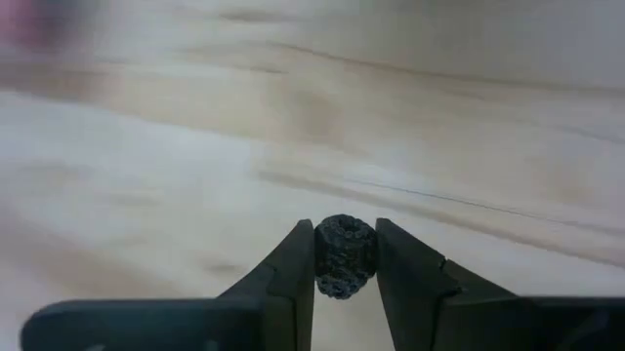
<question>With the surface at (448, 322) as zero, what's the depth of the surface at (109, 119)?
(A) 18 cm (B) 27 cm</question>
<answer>A</answer>
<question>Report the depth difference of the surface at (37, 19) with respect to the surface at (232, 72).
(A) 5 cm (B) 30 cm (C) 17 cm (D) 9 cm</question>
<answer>D</answer>
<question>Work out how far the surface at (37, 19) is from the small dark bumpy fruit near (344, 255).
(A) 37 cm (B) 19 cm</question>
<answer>A</answer>
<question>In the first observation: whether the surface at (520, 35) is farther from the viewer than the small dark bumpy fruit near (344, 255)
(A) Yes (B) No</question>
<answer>A</answer>
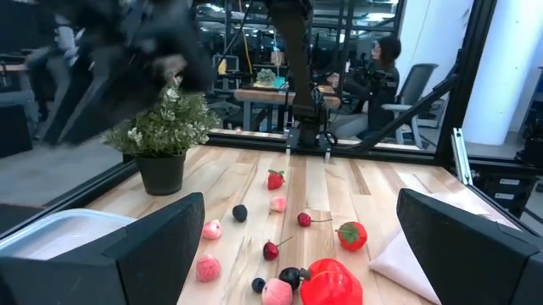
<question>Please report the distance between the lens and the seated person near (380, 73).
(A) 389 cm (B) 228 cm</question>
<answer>B</answer>
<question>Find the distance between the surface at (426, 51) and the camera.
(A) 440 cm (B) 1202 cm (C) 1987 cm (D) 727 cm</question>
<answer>A</answer>
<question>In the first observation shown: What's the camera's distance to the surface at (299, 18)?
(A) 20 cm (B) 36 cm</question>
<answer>A</answer>
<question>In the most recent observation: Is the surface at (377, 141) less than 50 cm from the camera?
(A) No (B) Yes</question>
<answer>A</answer>
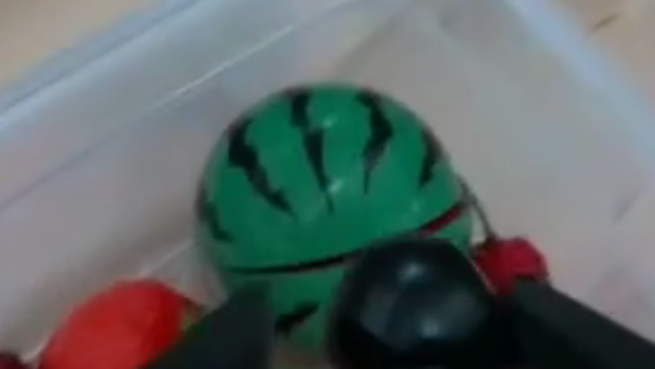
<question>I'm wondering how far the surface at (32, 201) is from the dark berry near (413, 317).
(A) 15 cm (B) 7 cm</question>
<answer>A</answer>
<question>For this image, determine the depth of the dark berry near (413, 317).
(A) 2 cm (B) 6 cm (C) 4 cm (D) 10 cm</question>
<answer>D</answer>
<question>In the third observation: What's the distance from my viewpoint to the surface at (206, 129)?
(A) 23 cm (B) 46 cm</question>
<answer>A</answer>
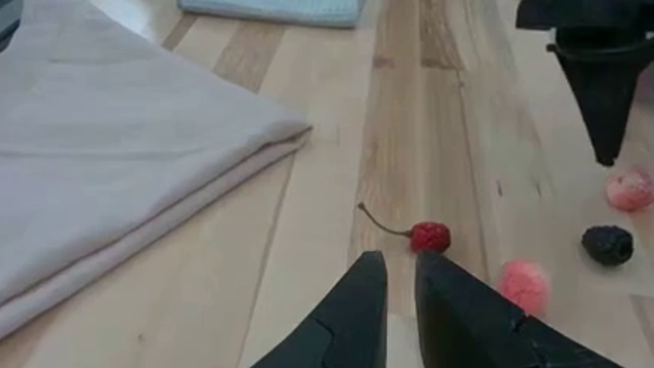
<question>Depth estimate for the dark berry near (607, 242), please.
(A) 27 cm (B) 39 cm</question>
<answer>A</answer>
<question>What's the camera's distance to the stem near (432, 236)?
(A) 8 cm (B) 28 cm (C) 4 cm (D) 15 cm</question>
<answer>B</answer>
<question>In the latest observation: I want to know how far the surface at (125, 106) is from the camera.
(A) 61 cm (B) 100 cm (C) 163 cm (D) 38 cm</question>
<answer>D</answer>
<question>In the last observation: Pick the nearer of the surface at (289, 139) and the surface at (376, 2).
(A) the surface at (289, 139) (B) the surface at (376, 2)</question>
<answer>A</answer>
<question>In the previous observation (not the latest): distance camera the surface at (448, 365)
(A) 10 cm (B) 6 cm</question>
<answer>A</answer>
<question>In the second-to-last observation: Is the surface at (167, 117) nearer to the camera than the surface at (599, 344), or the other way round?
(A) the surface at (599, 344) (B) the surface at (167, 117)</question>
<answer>A</answer>
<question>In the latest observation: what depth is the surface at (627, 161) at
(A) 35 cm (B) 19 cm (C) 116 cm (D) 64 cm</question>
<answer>A</answer>
